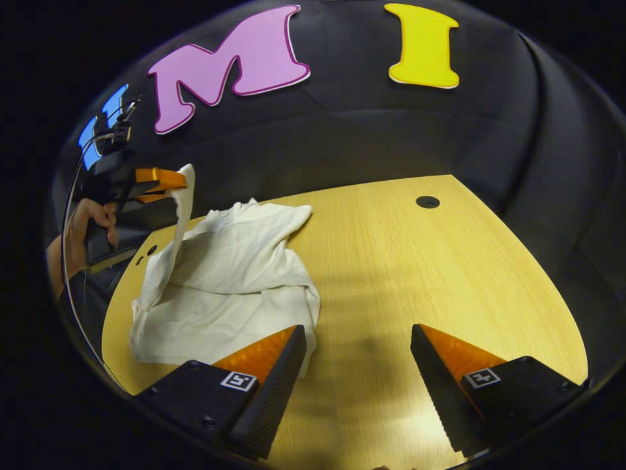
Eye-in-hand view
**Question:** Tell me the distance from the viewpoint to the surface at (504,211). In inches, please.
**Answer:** 18.3 inches

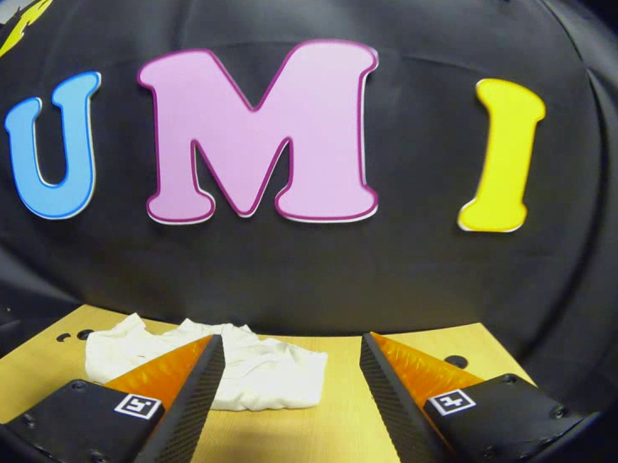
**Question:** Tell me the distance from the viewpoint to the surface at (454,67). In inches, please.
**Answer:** 12.4 inches

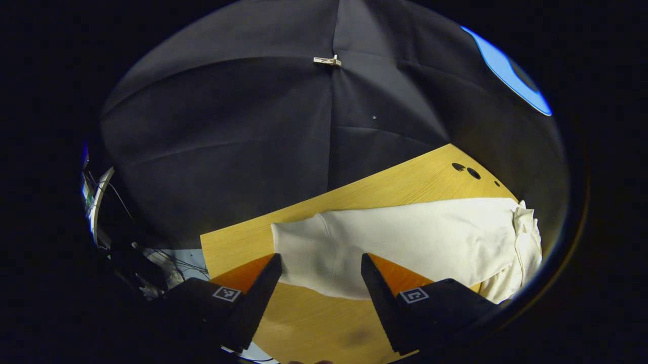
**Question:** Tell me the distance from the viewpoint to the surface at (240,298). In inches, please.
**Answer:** 2.5 inches

